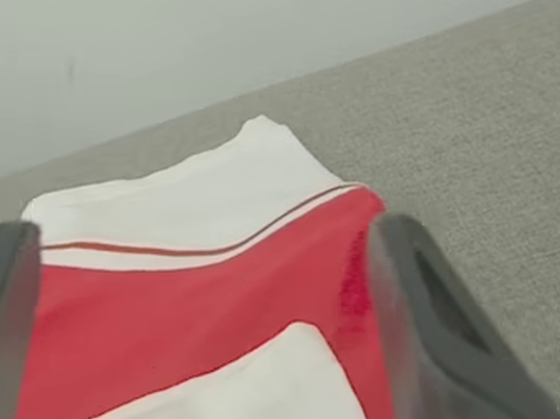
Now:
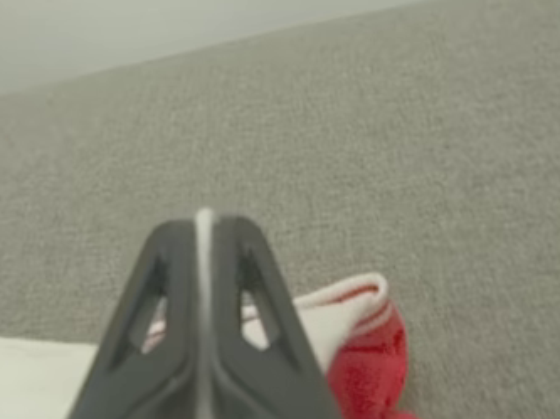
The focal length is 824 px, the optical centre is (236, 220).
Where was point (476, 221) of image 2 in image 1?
[438, 172]
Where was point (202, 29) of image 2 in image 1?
[199, 99]
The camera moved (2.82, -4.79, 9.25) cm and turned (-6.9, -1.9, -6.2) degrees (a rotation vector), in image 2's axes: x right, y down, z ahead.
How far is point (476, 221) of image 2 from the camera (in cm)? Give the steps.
In image 1: (438, 172)
Lens distortion: small
Without the rotation = (438, 172) rotated by (6.9, 1.9, 6.2) degrees = (480, 95)
Parallax in y = 95 − 221 = -126 px
Pixels from centre = 95 − 220 = -125 px
Depth = (focal length × move down − pixels from centre × move ahead) / parallax = (824 × (-4.79) − (-125) × 9.25) / (-126) = (-3946.96 − (-1156.25)) / (-126) = -2790.71 / (-126) = 22.1 cm
